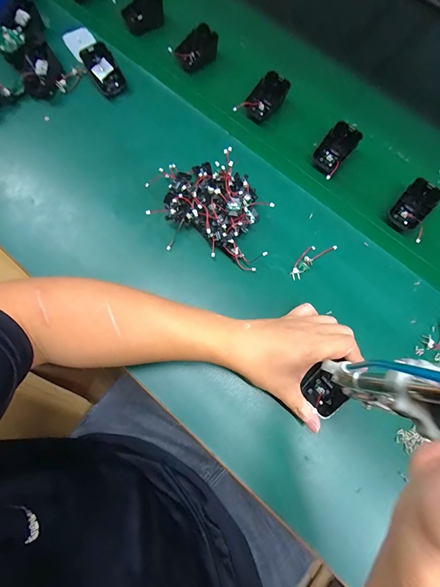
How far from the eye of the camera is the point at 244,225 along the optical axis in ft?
1.386

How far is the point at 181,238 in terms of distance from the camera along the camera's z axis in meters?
0.429

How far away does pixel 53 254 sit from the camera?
424 mm

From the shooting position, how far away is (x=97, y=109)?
19.24 inches

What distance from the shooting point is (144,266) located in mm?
431

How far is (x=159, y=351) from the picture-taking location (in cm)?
33.3

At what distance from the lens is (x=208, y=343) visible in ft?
1.087

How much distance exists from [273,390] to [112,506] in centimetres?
21.0

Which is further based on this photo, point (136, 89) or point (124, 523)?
point (136, 89)

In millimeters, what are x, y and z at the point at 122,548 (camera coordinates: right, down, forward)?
(-94, 246, 301)

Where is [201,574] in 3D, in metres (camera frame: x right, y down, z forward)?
(-0.021, 0.322, 0.359)

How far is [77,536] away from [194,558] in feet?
0.529

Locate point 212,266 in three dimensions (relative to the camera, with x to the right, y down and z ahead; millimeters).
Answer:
(-10, -36, 419)

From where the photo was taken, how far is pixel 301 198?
45.4 centimetres

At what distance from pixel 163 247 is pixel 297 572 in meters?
0.543

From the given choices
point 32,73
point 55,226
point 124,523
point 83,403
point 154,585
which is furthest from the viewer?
point 83,403

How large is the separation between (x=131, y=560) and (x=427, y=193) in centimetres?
55.7

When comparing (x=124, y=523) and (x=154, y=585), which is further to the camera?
(x=124, y=523)

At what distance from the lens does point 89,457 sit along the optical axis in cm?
37.1

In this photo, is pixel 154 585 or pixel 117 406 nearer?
pixel 154 585

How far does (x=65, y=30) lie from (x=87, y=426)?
0.656 m

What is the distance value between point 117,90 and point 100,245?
0.260 m

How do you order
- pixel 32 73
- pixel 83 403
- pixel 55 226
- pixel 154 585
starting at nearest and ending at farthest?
pixel 154 585 < pixel 55 226 < pixel 32 73 < pixel 83 403
